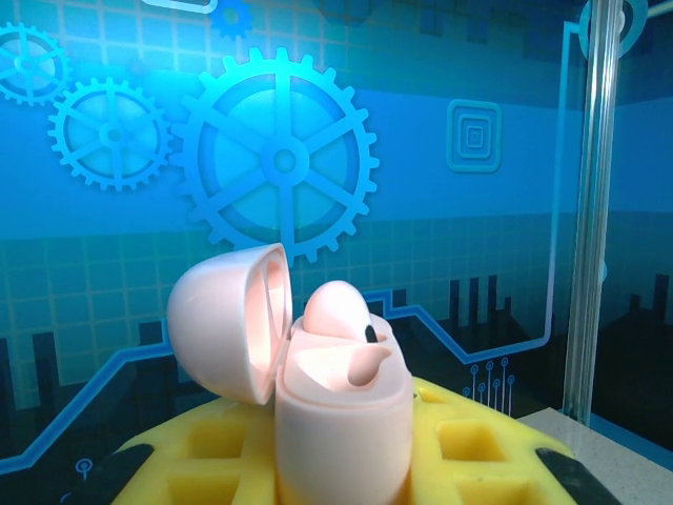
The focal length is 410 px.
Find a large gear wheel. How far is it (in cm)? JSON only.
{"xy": [110, 134], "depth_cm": 46.4}
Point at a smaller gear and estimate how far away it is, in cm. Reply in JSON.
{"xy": [229, 18], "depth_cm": 50.1}
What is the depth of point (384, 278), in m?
0.638
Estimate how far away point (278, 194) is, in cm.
55.4
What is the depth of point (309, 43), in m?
0.546
